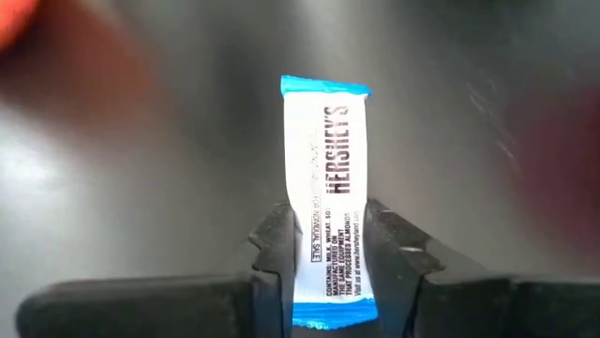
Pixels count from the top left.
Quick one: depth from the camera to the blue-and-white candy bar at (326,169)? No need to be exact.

10 cm

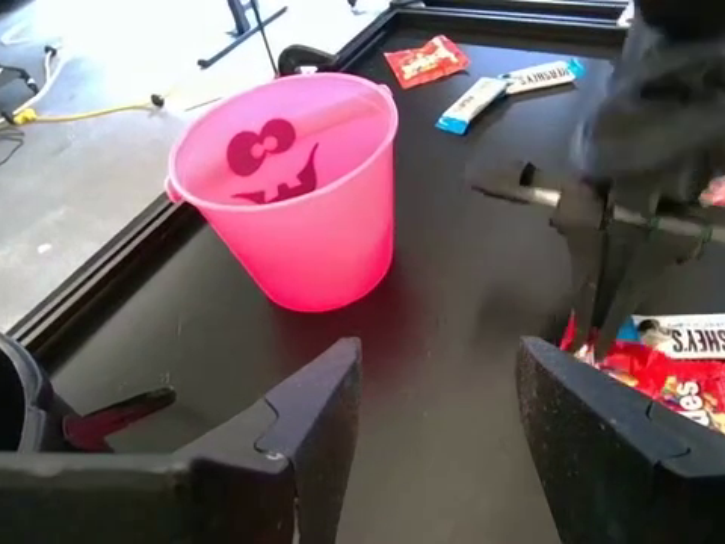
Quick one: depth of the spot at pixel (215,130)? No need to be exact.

35 cm

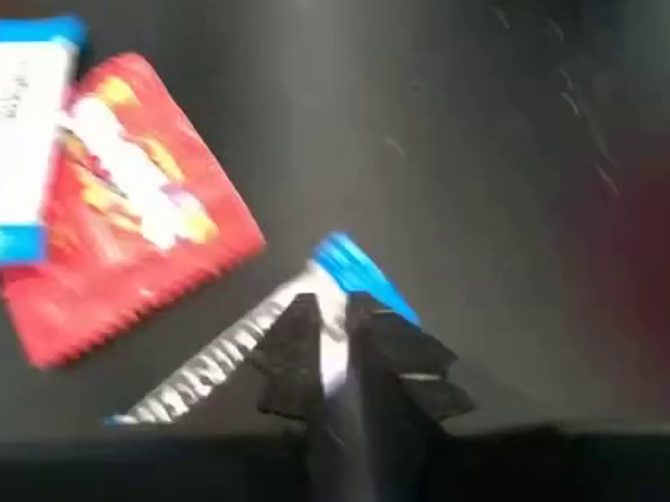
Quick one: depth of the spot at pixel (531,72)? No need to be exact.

19 cm

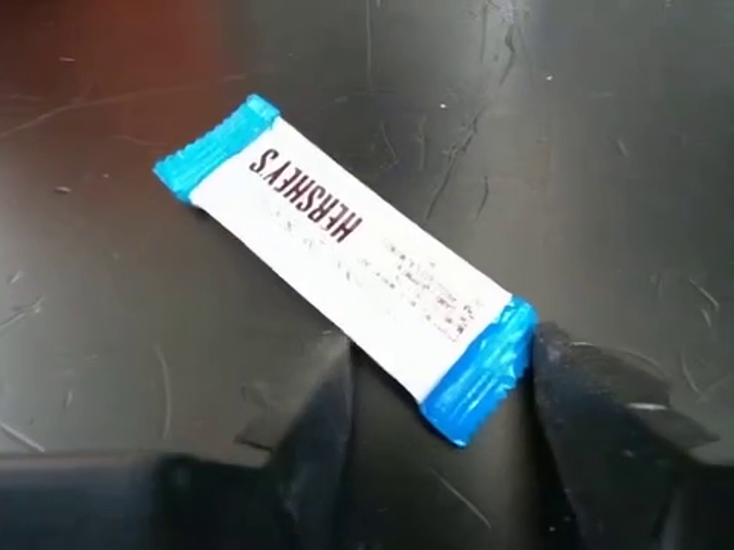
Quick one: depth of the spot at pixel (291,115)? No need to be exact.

13 cm

